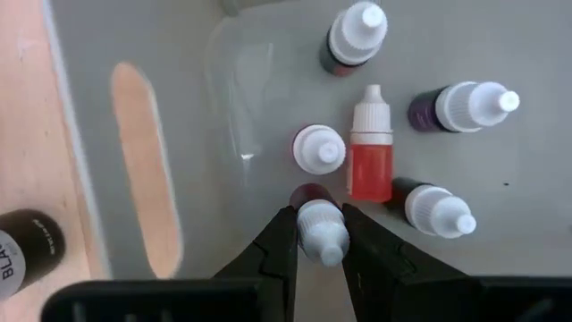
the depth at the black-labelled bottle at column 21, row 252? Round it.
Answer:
Depth: 12 centimeters.
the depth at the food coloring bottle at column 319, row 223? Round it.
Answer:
Depth: 9 centimeters.
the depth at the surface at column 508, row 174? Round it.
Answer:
Depth: 14 centimeters.
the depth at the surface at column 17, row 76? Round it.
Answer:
Depth: 14 centimeters.
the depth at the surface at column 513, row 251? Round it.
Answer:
Depth: 14 centimeters.
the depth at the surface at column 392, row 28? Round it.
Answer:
Depth: 13 centimeters.
